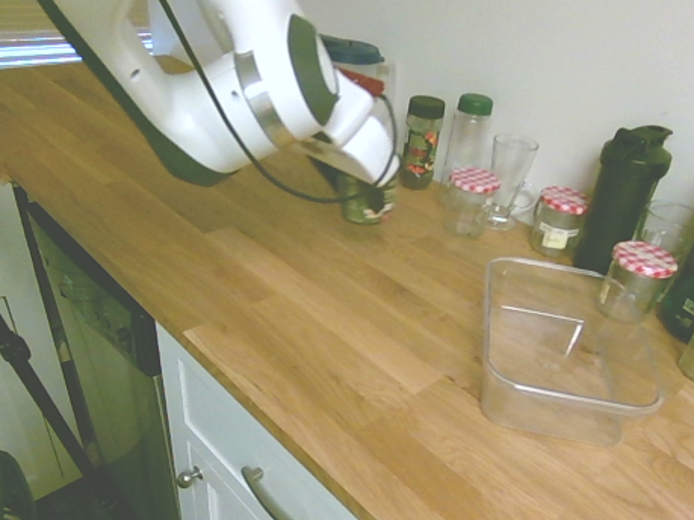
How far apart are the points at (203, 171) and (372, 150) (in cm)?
19.0
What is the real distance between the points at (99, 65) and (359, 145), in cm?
27.4
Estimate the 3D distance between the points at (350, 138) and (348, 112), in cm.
2.7
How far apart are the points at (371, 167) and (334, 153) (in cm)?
6.1
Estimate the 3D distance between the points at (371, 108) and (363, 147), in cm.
4.0
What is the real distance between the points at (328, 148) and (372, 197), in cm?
10.0
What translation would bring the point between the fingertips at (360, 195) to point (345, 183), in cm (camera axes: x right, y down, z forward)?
-2.1, -2.0, 1.2
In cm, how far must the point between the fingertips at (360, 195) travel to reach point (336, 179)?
4.0
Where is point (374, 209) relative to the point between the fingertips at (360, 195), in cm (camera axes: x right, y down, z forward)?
1.8, 2.5, -2.9
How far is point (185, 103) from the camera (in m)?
0.515
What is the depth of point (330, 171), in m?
0.792
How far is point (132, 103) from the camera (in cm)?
47.5
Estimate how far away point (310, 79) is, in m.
0.502
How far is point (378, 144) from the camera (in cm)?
64.1
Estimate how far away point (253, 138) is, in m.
0.527
